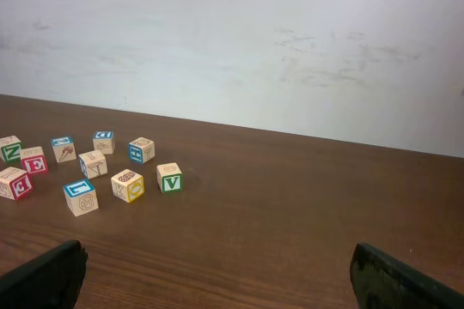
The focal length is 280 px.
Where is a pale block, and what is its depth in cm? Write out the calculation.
Location: (128, 181)
Opposite edges: (113, 193), (142, 178)
Apparent size = sqrt((142 - 113)**2 + (193 - 178)**2) = 33 px
Real size ~ 4.5 cm
Distance = focal length * real size / apparent size = 280 * 4.5 / 33 = 38.2 cm
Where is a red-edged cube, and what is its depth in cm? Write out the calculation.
Location: (11, 184)
Opposite edges: (6, 168), (18, 197)
Apparent size = sqrt((18 - 6)**2 + (197 - 168)**2) = 31 px
Real size ~ 4.3 cm
Distance = focal length * real size / apparent size = 280 * 4.3 / 31 = 38.8 cm
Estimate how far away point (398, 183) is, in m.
0.465
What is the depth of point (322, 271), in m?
0.299
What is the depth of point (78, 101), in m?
0.690
